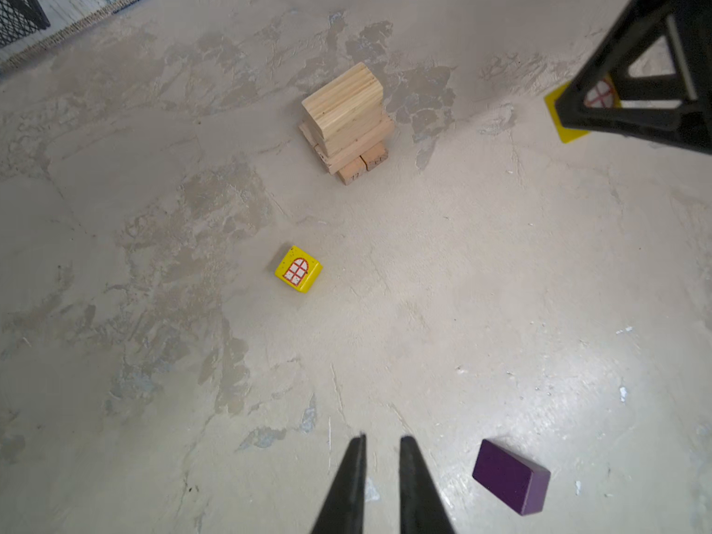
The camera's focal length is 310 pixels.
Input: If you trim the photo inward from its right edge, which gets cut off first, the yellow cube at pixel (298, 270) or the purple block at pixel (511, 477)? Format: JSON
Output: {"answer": "the purple block"}
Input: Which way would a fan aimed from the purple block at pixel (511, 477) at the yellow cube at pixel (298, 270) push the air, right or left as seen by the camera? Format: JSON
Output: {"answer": "left"}
